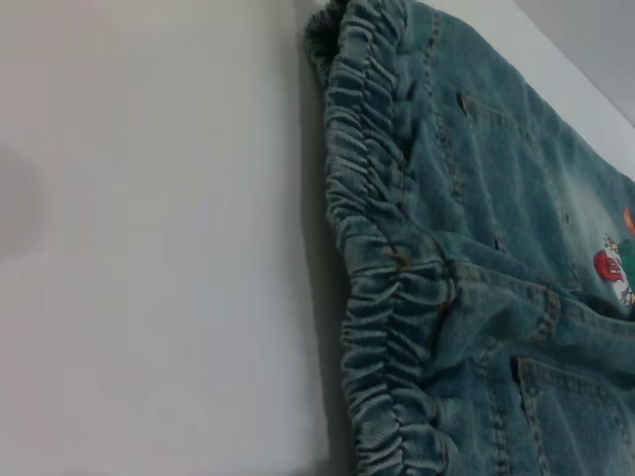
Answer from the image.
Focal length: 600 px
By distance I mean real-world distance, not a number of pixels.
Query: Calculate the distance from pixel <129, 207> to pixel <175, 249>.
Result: 22 mm
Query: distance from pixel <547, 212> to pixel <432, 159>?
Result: 172 mm
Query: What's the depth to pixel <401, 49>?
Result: 329 mm
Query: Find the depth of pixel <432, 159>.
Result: 335 mm
